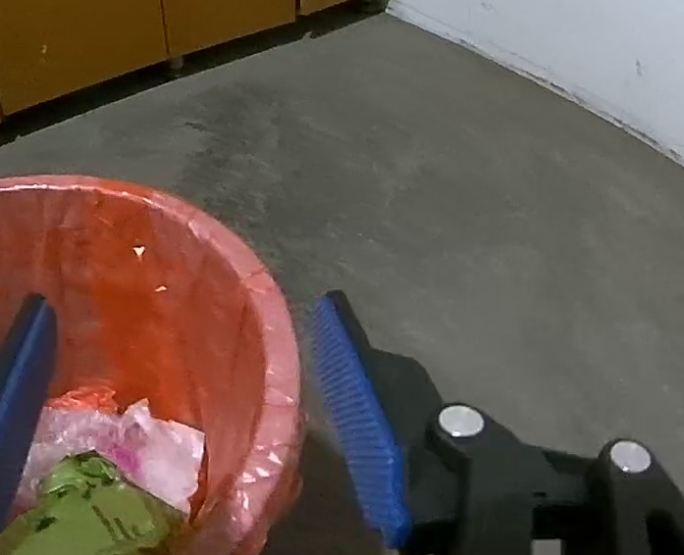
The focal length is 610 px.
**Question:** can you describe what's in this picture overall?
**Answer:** a two-fingered gripper is held open over the rim of a round container lined with thin plastic, with some crumpled wrappers or scraps inside. it stands on a plain, slightly stained floor. there are cabinet-like panels along the back and a pale wall on the right.

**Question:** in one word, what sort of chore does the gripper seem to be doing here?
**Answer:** cleaning

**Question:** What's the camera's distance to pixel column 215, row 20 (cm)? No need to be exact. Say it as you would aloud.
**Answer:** one hundred thirty centimetres

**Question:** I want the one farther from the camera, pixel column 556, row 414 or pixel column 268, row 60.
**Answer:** pixel column 268, row 60

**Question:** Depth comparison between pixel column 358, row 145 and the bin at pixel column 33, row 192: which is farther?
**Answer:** pixel column 358, row 145

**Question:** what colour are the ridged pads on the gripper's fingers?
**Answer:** blue with black edges

